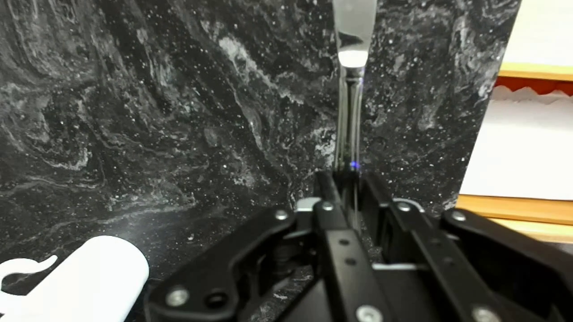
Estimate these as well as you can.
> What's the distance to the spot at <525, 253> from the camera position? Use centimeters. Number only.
10.1
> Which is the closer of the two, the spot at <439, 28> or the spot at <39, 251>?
spot at <439, 28>
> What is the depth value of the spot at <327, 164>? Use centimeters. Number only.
24.4
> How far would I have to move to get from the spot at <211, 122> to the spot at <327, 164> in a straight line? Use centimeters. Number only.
9.0
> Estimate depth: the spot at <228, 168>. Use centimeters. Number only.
25.2
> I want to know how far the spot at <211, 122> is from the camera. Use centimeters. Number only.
23.8
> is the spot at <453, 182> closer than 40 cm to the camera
Yes.
